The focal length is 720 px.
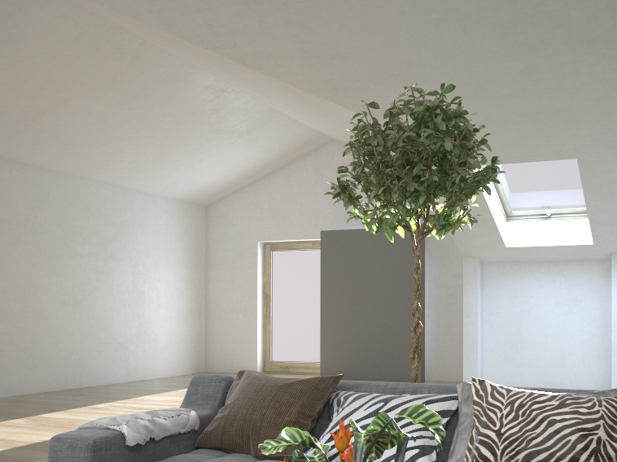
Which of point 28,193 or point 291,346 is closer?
point 28,193

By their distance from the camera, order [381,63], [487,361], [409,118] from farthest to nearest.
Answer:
[487,361]
[409,118]
[381,63]

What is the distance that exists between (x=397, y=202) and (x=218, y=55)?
12.7 feet

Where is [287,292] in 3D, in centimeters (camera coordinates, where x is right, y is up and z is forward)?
(-34, -100, 1181)

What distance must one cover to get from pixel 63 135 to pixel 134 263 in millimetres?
2483

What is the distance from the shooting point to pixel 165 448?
282 centimetres

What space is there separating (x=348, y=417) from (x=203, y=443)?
0.67 metres

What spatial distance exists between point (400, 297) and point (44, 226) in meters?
4.78

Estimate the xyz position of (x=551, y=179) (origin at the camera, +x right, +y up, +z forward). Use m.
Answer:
(2.72, 0.59, 8.00)

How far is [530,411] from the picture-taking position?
7.40ft

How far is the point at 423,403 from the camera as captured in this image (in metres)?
2.62

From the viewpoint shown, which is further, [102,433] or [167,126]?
[167,126]

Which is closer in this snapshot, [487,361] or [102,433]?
[102,433]

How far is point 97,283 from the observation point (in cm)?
1008

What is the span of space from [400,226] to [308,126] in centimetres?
735

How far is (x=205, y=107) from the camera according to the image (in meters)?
9.28

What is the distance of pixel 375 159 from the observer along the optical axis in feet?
10.8

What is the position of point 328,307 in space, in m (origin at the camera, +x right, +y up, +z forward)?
(0.30, -1.15, 10.87)

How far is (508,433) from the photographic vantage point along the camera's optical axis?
87.9 inches

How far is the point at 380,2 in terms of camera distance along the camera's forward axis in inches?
223

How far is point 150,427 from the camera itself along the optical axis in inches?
107

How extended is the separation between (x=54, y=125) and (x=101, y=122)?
20.3 inches

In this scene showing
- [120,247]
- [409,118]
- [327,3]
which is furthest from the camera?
[120,247]
